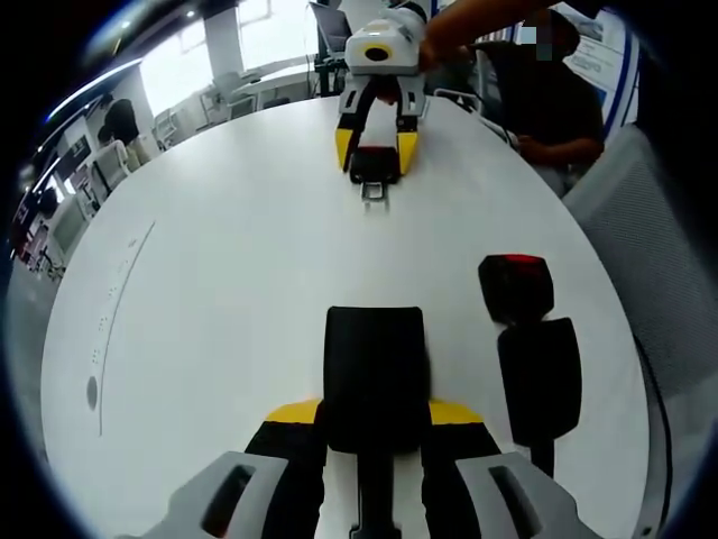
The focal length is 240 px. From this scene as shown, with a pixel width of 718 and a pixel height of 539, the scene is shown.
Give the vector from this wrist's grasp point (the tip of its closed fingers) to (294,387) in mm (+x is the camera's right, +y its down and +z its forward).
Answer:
(-48, 2, 12)

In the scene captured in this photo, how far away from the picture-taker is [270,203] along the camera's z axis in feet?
0.71

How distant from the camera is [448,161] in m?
0.25

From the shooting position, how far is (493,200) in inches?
8.36

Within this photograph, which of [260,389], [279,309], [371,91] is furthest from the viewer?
[371,91]

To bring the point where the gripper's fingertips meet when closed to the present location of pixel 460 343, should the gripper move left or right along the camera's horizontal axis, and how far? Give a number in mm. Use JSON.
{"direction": "right", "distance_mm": 54}

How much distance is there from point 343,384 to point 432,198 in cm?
18.6

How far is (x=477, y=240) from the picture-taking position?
7.19 inches

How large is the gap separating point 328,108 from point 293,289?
17.52 inches

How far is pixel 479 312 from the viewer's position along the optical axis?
149 millimetres

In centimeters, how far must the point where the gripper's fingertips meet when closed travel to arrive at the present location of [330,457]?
4.5

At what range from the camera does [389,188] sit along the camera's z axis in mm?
220

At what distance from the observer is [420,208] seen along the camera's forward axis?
20.3cm

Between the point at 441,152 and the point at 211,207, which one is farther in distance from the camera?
the point at 441,152

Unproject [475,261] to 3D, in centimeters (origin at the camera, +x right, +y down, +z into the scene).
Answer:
(8.3, -2.0, 17.2)

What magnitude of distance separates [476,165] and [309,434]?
1.032ft

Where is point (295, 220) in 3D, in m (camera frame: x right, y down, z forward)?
(-0.066, -0.059, 0.200)

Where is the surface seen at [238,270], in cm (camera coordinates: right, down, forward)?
(-10.7, -1.3, 17.4)

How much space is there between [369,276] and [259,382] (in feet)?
0.34

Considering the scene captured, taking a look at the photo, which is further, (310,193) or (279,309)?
(310,193)

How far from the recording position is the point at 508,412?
0.361ft

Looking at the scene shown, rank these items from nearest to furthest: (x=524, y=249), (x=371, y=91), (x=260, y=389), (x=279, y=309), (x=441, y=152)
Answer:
(x=260, y=389)
(x=279, y=309)
(x=524, y=249)
(x=371, y=91)
(x=441, y=152)

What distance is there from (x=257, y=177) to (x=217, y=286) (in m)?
0.16

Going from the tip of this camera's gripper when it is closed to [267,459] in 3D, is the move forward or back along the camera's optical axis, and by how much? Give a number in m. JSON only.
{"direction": "back", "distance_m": 0.060}

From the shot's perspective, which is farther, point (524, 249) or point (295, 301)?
point (524, 249)

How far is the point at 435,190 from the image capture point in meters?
0.22

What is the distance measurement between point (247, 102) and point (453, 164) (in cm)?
214.1
